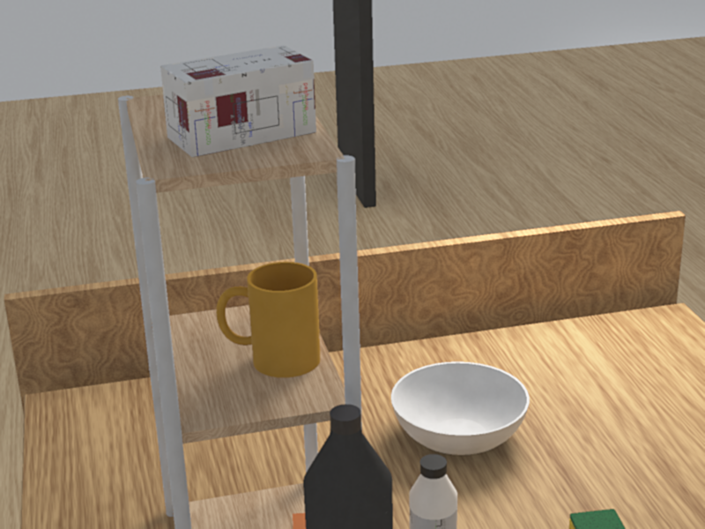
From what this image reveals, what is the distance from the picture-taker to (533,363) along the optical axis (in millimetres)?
1822

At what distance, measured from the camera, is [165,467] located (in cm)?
147.3

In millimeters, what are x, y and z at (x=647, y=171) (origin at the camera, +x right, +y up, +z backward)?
(1131, 357, -4576)

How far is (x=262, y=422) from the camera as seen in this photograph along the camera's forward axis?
1189 mm

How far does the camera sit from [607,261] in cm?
197.0

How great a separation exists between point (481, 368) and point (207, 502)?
0.44 meters

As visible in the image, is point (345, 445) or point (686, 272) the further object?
point (686, 272)

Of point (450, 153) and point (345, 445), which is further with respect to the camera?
point (450, 153)

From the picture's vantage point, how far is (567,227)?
1936 millimetres

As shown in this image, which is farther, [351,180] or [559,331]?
[559,331]

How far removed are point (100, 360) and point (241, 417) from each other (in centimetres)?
69.5

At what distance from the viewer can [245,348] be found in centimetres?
132.1

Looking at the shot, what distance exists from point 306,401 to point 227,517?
0.33 meters

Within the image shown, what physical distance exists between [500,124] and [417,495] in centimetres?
390.4

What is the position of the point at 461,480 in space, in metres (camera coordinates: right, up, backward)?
(0.142, -0.281, -1.558)

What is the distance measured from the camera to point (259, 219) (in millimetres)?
4263

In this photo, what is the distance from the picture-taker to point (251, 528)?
1.46 meters
